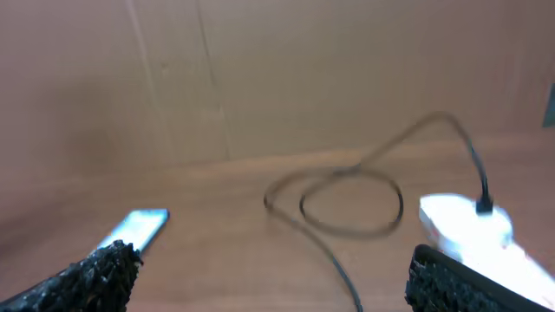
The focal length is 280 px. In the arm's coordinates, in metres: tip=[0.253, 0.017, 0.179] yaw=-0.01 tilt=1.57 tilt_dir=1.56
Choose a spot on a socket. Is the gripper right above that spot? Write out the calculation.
Socket: pixel (465, 227)
Where the gripper would land: below the picture
Gap right in the picture ≈ 0.168 m
Gap up in the picture ≈ 0.150 m
Picture right, in the arm's axes = (cos(yaw), sin(yaw)) = (cos(-0.01), sin(-0.01)) = (1.000, -0.010)
Picture up, in the arm's axes = (-sin(yaw), cos(yaw)) = (0.010, 1.000)
Move = gap right × picture right + gap up × picture up = 0.168 × (1.000, -0.010) + 0.150 × (0.010, 1.000) = (0.170, 0.148) m
Target = tip + move = (0.253, 0.017) + (0.170, 0.148) = (0.423, 0.165) m
Distance to move = √(0.170² + 0.148²) = 0.225 m
Lined up (within 0.02 m)? 0.225 ≥ 0.02, so no
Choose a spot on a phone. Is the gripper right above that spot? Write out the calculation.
Phone: pixel (139, 227)
Where the gripper would land: below the picture
Gap right in the picture ≈ -0.250 m
Gap up in the picture ≈ 0.284 m
Picture right, in the arm's axes = (cos(yaw), sin(yaw)) = (cos(-0.01), sin(-0.01)) = (1.000, -0.010)
Picture up, in the arm's axes = (-sin(yaw), cos(yaw)) = (0.010, 1.000)
Move = gap right × picture right + gap up × picture up = -0.250 × (1.000, -0.010) + 0.284 × (0.010, 1.000) = (-0.247, 0.286) m
Target = tip + move = (0.253, 0.017) + (-0.247, 0.286) = (0.006, 0.303) m
Distance to move = √((-0.247)² + 0.286²) = 0.378 m
Lined up (within 0.02 m)? 0.378 ≥ 0.02, so no
